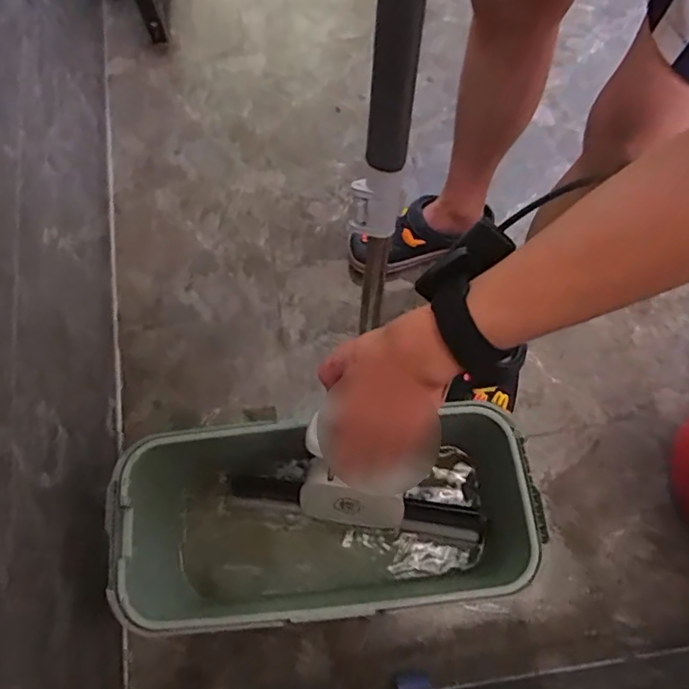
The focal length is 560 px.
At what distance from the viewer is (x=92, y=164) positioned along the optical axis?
3.506ft

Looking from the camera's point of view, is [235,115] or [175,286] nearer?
[175,286]

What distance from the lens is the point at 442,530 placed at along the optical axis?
0.854 meters

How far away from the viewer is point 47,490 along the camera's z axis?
710 mm

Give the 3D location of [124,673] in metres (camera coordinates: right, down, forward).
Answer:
(-0.333, 0.497, 0.849)

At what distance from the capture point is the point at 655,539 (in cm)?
85.7

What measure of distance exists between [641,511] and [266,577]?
1.950ft

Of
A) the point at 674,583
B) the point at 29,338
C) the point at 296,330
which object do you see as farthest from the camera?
the point at 296,330

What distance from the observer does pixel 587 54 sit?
48.44 inches

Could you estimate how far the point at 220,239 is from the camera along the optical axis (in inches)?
42.09

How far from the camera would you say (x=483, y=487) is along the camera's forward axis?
0.831 meters

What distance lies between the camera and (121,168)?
3.767 feet

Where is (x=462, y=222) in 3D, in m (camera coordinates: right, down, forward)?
(0.197, -0.203, 0.936)

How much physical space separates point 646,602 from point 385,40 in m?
0.812

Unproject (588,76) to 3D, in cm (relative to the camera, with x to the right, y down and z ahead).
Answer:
(52.8, -57.9, 121.4)

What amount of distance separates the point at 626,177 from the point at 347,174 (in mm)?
889

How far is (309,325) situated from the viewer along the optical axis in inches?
39.73

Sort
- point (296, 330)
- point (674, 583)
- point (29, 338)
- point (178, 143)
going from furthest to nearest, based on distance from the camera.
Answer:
point (178, 143) → point (296, 330) → point (674, 583) → point (29, 338)

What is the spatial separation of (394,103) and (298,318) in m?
0.634

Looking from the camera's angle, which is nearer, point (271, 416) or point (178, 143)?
point (271, 416)

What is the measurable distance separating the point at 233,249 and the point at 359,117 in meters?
0.395

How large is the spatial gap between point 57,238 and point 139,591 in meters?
0.529
